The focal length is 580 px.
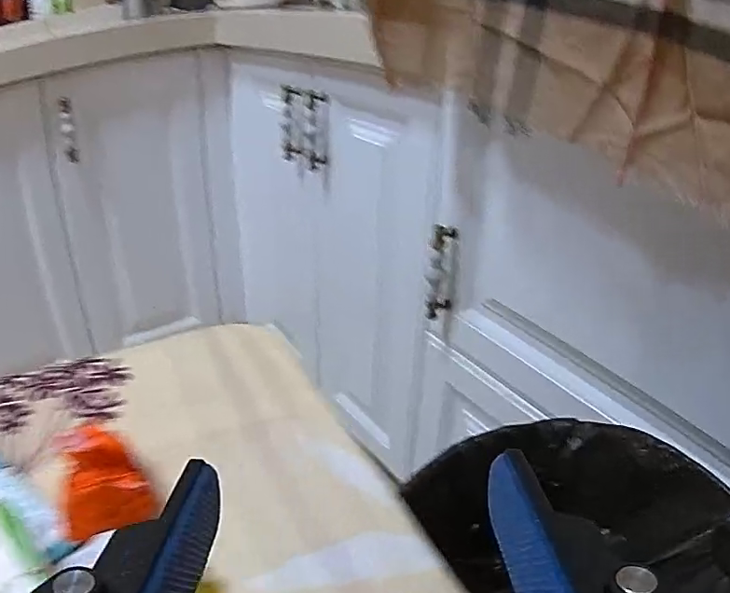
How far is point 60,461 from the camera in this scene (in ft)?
0.820

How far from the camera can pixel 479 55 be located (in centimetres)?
45.7

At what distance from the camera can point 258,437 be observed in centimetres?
27.3

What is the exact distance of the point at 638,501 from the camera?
1.219 ft

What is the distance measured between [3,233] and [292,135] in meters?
0.557

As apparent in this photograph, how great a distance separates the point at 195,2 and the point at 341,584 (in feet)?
4.376

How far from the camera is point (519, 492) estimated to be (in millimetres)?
101

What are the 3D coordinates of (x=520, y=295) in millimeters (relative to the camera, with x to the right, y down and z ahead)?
(163, -2, 583)

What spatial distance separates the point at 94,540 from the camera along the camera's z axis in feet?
0.643

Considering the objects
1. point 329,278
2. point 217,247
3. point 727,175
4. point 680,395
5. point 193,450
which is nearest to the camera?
point 193,450

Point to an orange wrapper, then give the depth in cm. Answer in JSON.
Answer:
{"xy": [103, 475], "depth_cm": 20.3}

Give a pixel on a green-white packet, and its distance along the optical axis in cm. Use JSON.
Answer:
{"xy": [19, 503], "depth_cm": 21.1}

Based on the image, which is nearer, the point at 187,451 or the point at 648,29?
the point at 187,451

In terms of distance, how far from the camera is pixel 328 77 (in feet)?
2.456

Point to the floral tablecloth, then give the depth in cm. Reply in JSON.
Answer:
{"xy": [251, 392], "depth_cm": 30.2}

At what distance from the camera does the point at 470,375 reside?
2.251ft

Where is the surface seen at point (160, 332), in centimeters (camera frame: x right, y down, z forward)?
(-44.4, 7.5, 118.8)

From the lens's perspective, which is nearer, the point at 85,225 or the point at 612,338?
the point at 612,338

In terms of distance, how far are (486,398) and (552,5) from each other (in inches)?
17.86

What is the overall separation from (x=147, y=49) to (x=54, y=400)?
0.801 metres
